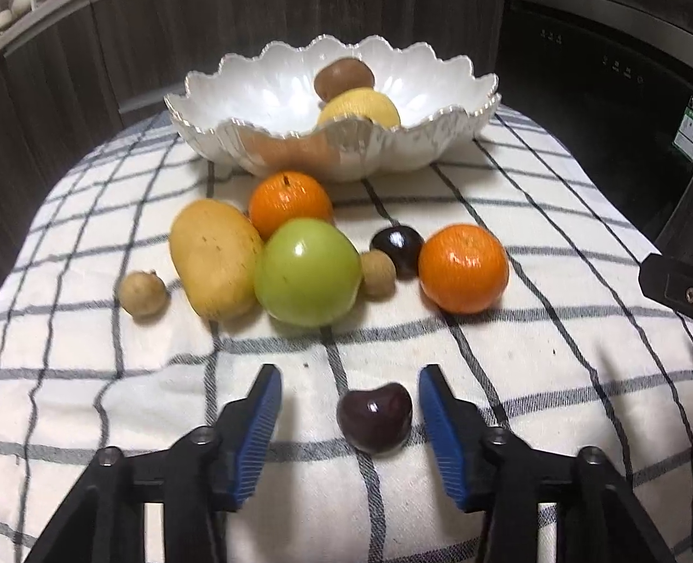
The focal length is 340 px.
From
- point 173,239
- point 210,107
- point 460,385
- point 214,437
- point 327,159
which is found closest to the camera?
point 214,437

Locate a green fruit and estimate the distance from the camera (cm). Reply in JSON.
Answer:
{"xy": [307, 279], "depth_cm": 13.2}

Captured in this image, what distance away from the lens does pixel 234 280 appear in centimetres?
14.9

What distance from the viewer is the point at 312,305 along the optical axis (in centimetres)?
13.5

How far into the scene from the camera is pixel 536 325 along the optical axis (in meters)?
0.16

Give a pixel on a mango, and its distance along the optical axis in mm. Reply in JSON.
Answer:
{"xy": [214, 257], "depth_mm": 152}

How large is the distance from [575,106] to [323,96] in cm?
50.3

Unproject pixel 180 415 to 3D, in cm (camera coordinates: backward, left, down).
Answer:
(-12.7, 7.3, 5.9)

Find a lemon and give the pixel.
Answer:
[359,111]

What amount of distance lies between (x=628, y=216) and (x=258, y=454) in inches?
23.83

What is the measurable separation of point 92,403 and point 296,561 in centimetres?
12.3

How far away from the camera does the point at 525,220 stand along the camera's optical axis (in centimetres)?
21.4

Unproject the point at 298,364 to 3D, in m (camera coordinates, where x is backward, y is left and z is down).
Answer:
(-0.147, 0.022, 0.037)

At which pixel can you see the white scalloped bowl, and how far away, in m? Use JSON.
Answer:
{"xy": [223, 128], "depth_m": 0.169}

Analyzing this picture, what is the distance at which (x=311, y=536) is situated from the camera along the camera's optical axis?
3.83 inches

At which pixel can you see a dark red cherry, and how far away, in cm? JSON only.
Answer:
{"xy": [374, 417], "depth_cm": 11.0}

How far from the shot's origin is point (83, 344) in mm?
150

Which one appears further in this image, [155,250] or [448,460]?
[155,250]

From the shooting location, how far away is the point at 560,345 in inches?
5.85

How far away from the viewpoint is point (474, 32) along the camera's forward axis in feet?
2.09

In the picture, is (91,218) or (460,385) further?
(91,218)

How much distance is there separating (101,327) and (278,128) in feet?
0.77

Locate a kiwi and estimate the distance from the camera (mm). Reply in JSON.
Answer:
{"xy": [344, 77], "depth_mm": 288}
